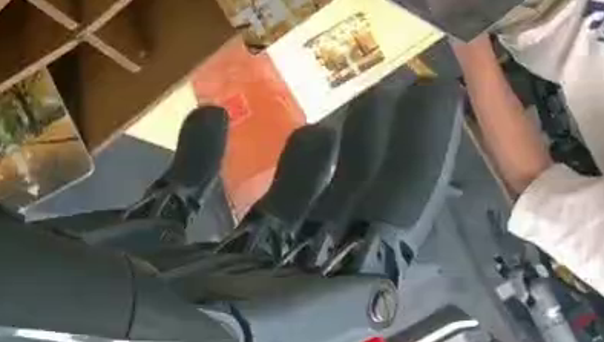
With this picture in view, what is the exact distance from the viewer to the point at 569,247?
0.84 meters

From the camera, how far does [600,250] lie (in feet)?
2.67

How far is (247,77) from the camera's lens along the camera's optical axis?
1.456 ft

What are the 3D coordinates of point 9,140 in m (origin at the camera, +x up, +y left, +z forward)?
(0.012, 0.113, 0.266)

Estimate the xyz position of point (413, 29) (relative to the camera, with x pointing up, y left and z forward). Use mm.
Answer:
(122, -97, 561)

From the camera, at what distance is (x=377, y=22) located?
1.746ft

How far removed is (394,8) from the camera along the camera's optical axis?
1.720ft

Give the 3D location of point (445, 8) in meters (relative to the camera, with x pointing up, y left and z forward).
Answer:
(0.132, -0.117, 0.526)

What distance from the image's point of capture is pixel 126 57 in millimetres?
244

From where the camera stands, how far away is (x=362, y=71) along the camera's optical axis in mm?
588

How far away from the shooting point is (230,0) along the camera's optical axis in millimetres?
229

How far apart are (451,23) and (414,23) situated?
3.1 cm

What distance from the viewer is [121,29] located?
248 millimetres
